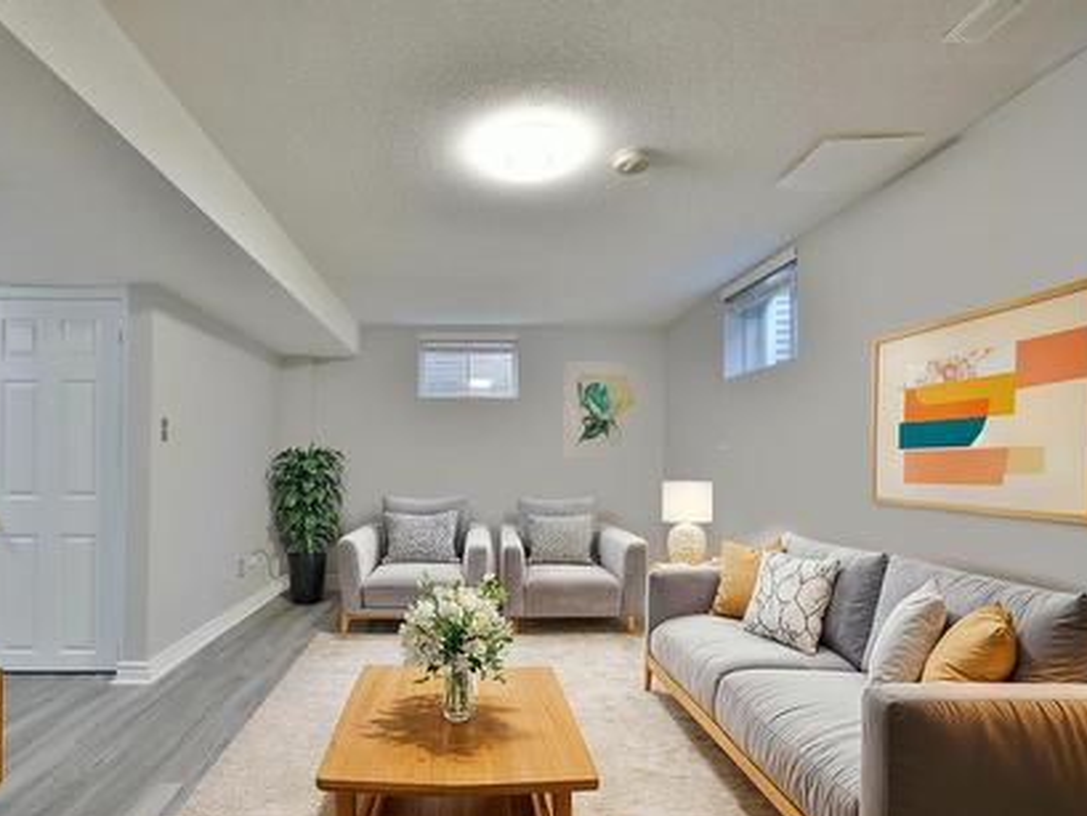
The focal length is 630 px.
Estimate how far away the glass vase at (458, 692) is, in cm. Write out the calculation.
Endpoints: (463, 666), (457, 724)
Real size ≈ 19.3 cm
Apparent size = sqrt((463 - 457)^2 + (724 - 666)^2) = 58 px
Depth = focal length * real size / apparent size = 630 * 19.3 / 58 = 209.6 cm
